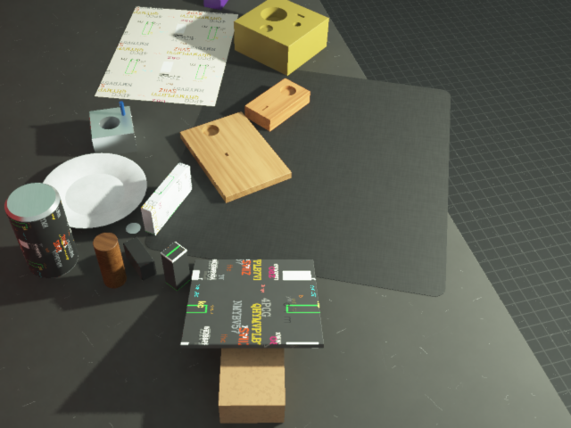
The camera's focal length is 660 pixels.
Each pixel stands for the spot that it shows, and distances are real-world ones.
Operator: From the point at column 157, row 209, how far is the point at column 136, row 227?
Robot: 5.3 cm.
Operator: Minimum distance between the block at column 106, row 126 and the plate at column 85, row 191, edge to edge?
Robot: 0.8 cm.
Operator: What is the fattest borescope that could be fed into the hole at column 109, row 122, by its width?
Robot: 3.2 cm.
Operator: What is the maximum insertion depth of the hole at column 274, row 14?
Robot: 2.2 cm.
